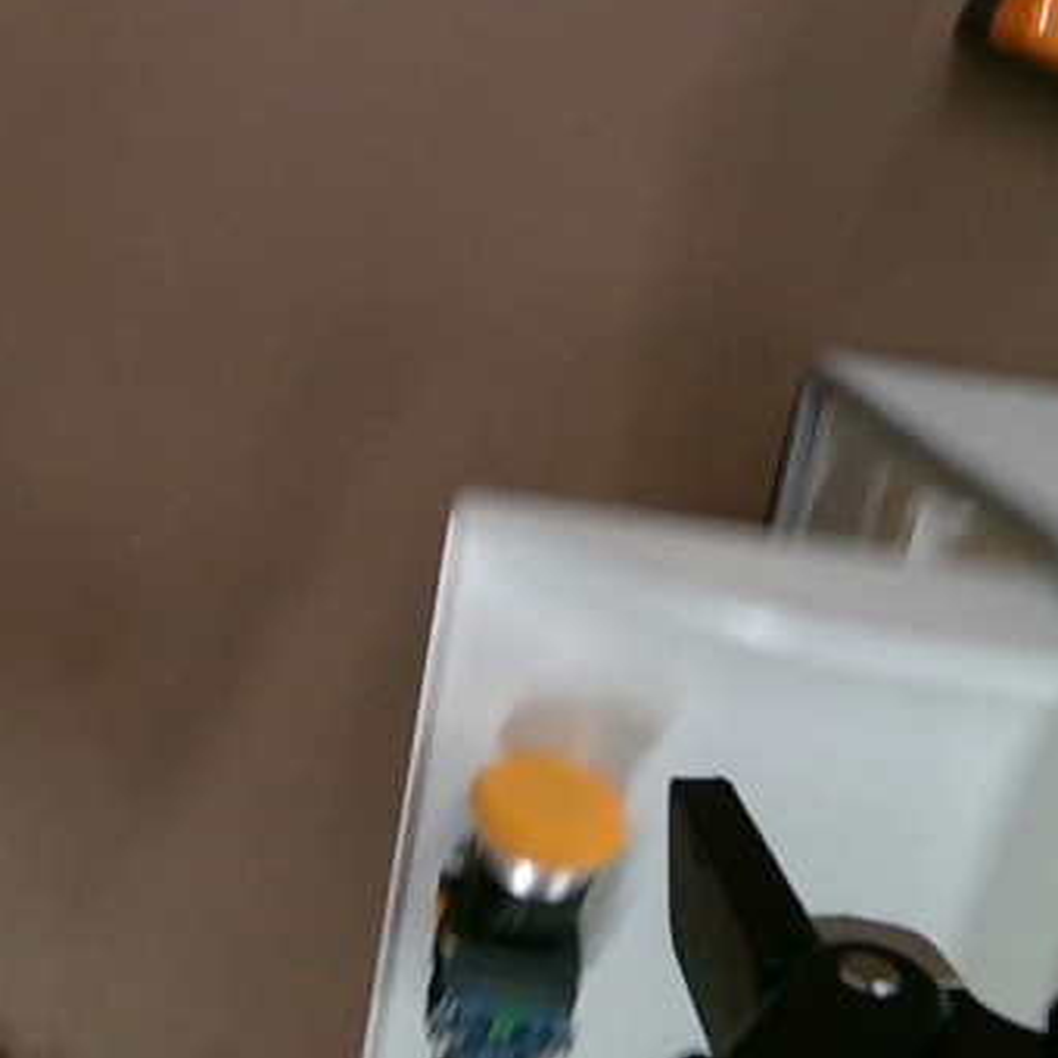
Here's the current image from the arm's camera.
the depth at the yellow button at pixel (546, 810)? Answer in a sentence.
Looking through the camera, the yellow button at pixel (546, 810) is about 29.1 cm away.

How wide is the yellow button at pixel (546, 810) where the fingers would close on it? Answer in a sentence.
For the yellow button at pixel (546, 810), the width is 3.6 cm.

